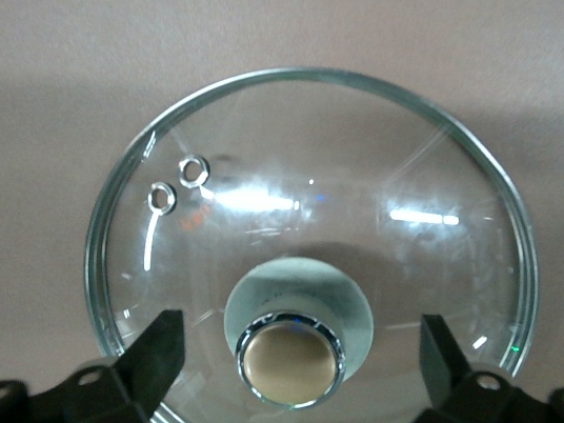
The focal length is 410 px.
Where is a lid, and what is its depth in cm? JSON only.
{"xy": [294, 175], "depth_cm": 21.0}
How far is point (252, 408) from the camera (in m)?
0.238
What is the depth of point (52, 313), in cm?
23.1
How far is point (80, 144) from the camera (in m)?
0.211
